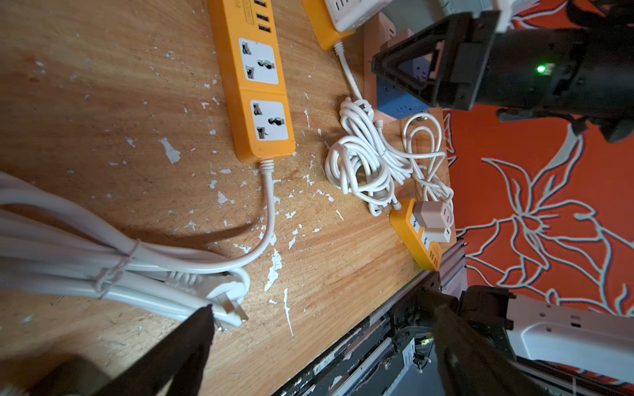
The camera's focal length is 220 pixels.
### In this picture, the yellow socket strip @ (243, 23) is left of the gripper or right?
Left

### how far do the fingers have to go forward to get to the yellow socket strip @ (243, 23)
166 mm

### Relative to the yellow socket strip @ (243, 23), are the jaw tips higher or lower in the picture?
Lower

